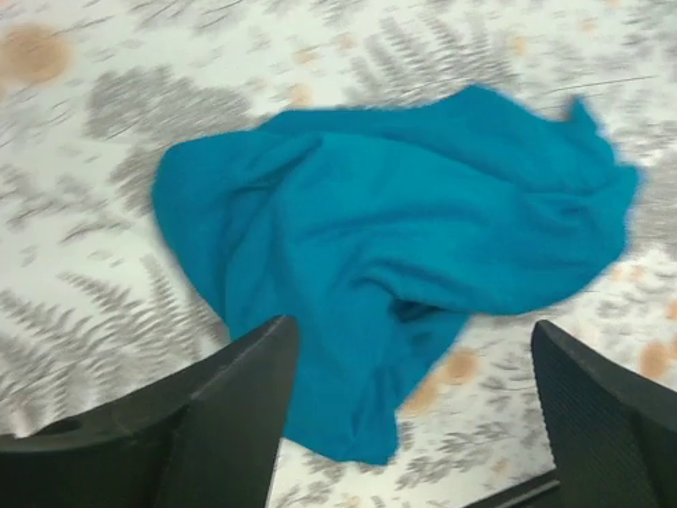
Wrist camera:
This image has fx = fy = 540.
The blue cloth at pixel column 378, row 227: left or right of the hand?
Left, that's it.

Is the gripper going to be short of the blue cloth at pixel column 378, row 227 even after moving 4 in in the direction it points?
yes

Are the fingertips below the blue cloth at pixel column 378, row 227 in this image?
Yes.

